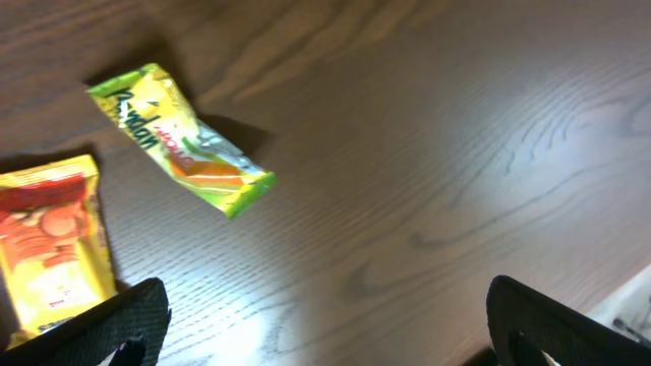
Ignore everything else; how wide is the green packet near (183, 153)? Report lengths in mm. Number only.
40
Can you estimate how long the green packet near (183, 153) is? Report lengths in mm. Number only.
115
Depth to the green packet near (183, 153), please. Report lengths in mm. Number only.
217
